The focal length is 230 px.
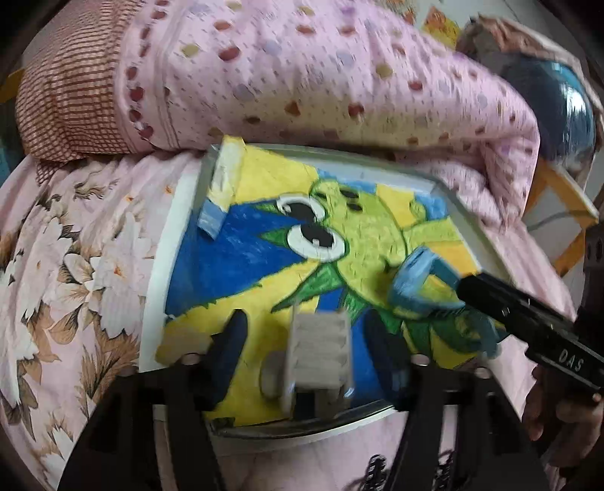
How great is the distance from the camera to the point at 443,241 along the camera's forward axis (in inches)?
10.47

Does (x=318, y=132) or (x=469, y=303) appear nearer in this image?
(x=469, y=303)

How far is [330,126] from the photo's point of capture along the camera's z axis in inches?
8.84

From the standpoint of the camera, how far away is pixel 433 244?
0.254 meters

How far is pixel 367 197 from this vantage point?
0.274 meters

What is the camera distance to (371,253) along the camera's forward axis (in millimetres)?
217

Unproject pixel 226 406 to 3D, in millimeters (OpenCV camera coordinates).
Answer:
(-45, 90, 110)

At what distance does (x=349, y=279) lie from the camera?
0.192 metres

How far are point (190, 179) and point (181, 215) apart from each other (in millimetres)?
55

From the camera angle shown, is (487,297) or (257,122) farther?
(257,122)

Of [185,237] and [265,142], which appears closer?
[185,237]

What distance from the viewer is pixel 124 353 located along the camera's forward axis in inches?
4.22

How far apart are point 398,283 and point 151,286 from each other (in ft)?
0.611

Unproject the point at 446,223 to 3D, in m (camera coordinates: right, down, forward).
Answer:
(0.212, -0.046, 0.295)

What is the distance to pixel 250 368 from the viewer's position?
0.129 metres

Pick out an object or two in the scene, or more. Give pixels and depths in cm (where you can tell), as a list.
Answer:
- floral sheet (76, 264)
- white-rimmed tray (181, 211): 19.5 cm

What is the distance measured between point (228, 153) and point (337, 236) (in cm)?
13.2

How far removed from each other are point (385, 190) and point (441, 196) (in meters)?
0.116
